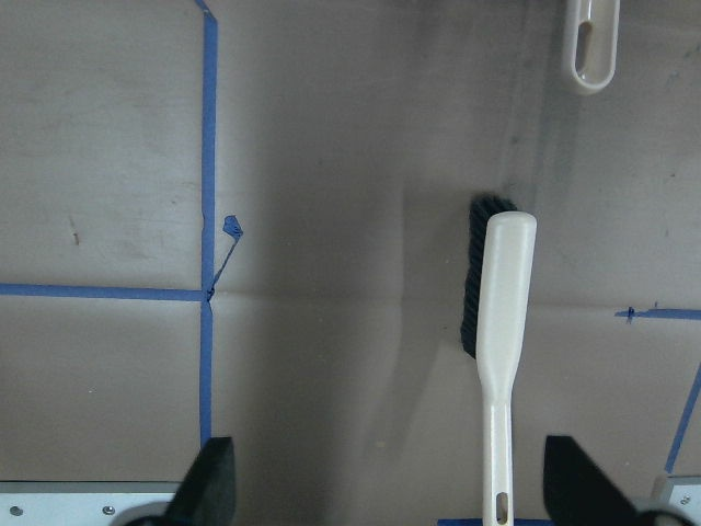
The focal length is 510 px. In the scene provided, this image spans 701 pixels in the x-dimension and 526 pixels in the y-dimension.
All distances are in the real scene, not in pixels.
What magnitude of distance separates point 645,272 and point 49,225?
0.514 m

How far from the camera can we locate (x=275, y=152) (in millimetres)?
401

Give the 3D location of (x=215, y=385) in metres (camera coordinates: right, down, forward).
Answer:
(-0.124, 0.107, 0.455)

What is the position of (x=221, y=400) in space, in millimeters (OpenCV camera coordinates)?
(-119, 123, 460)

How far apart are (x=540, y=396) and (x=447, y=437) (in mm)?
100

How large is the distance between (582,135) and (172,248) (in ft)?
1.152

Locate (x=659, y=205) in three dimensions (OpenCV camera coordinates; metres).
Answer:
(0.272, -0.053, 0.450)

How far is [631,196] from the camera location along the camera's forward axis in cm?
44.4

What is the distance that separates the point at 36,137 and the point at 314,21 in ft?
0.737

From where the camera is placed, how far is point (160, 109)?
1.253ft

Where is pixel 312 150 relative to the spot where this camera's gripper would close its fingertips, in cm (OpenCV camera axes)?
(-4.5, -14.8, 24.3)

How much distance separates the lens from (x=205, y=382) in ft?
1.488

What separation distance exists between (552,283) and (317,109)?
25.9cm

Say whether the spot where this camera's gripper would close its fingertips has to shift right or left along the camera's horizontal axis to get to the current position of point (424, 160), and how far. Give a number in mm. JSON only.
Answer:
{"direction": "right", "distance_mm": 46}

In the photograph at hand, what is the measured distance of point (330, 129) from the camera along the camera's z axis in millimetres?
400

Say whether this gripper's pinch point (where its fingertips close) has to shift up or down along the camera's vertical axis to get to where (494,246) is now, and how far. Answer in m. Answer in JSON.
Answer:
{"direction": "up", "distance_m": 0.072}

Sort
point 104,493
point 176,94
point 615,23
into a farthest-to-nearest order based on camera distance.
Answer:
point 104,493
point 176,94
point 615,23

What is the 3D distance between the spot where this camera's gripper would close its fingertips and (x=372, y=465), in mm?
367

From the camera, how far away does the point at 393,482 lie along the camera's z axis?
0.508 meters

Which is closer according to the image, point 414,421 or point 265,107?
point 265,107

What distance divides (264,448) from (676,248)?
42.5cm

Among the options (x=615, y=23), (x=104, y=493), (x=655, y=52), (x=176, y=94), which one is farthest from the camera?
(x=104, y=493)

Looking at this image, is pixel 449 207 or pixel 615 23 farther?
pixel 449 207

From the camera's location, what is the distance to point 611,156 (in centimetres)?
43.1

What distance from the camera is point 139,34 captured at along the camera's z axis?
365 millimetres

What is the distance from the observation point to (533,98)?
16.12 inches

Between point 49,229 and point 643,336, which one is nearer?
point 49,229
